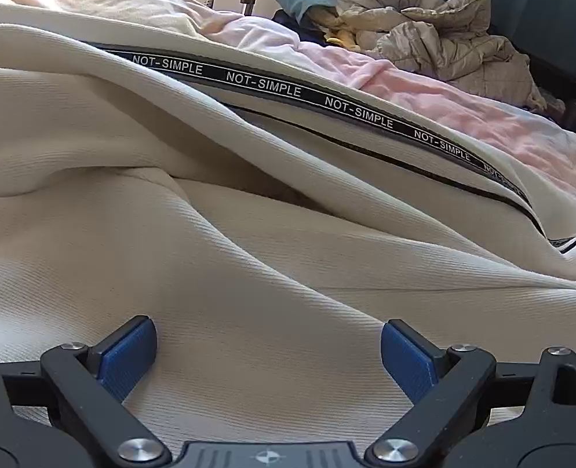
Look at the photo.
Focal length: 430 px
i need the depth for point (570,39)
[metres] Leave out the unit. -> 1.470
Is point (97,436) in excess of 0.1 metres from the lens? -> no
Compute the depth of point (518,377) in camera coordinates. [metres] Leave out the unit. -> 0.088
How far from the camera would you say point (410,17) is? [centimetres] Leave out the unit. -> 110.7
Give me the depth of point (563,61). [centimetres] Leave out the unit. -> 154.0
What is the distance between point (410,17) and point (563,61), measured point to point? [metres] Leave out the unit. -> 0.990
